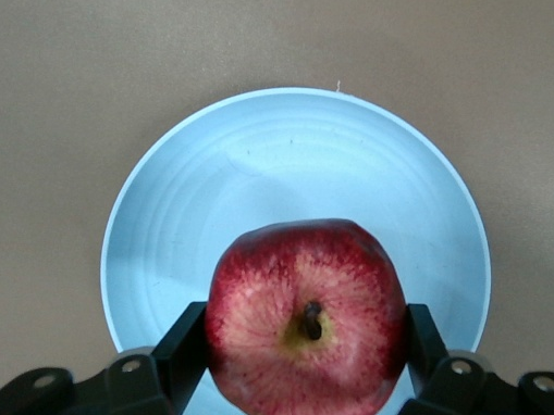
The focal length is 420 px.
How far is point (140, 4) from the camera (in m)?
0.223
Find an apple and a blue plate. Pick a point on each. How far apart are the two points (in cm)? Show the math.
Apple: pixel (305, 312), depth ≈ 13.5 cm
Blue plate: pixel (269, 155), depth ≈ 22.6 cm
Offset in the image plane ≈ 6.0 cm
Depth offset = 22.6 - 13.5 = 9.1 cm
Distance = √(offset in the image plane² + depth offset²) = √(6.0² + 9.1²) = 10.9 cm
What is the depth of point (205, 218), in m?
0.230
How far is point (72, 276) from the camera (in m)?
0.240
